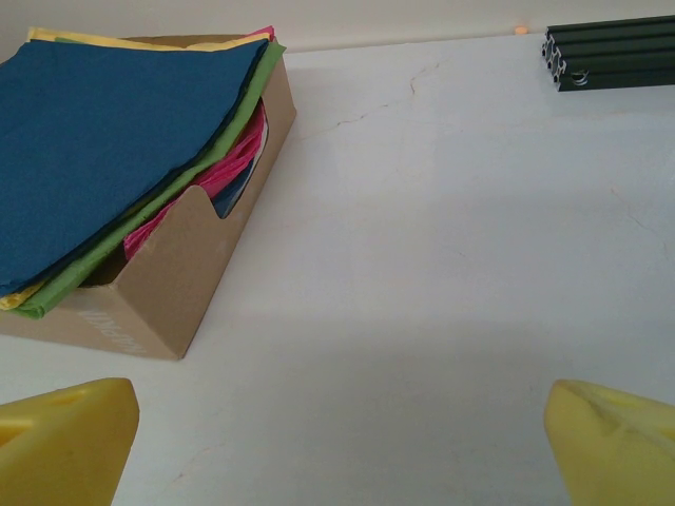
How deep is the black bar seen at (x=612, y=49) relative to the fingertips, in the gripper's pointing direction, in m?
About 0.260m.
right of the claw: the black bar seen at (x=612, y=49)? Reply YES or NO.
YES.
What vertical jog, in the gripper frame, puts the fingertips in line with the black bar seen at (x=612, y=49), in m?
Up by 0.071m.
